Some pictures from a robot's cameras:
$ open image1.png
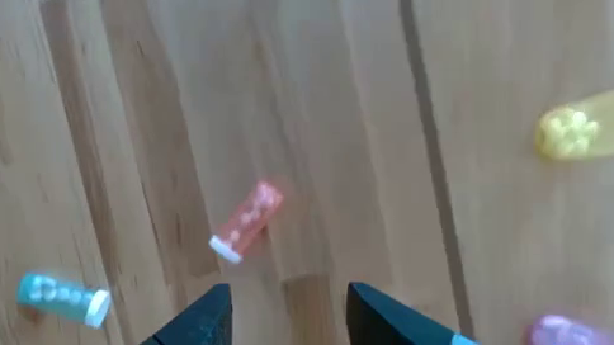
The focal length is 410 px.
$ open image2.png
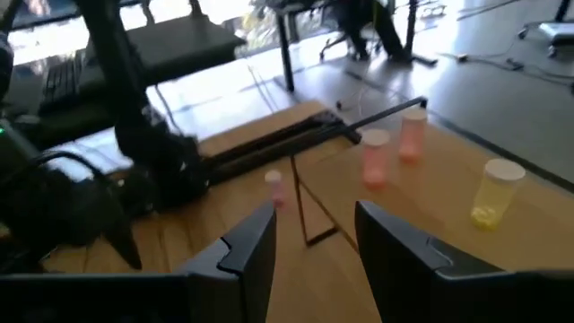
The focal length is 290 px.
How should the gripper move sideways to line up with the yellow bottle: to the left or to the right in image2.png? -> Right
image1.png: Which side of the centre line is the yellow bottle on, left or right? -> Right
